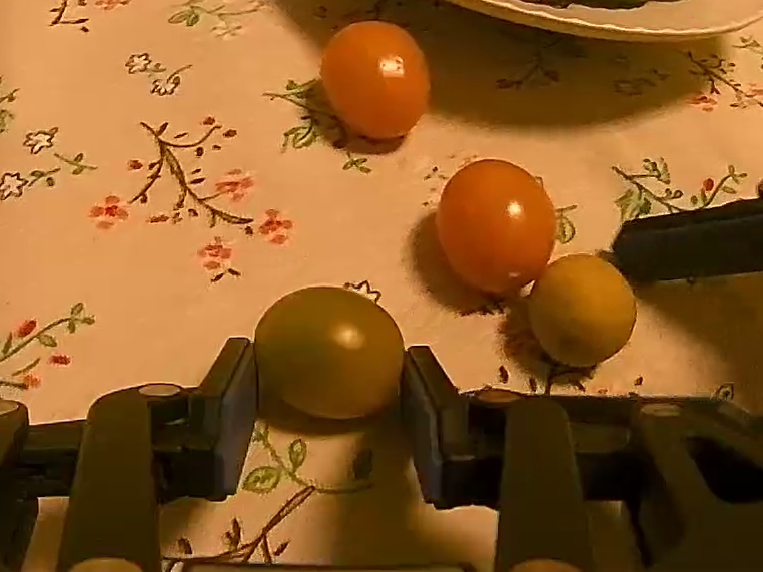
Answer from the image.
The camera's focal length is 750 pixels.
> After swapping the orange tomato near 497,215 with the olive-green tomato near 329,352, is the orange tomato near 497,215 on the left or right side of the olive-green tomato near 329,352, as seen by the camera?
left
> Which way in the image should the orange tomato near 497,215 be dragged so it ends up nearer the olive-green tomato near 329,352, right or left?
left
